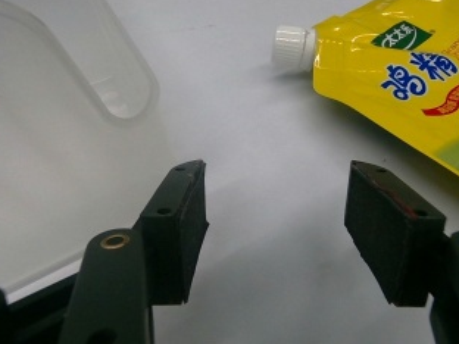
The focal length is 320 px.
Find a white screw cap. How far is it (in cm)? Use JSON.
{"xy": [294, 41], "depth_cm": 16.0}
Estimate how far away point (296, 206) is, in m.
0.128
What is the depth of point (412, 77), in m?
0.153
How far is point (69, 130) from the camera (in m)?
0.151
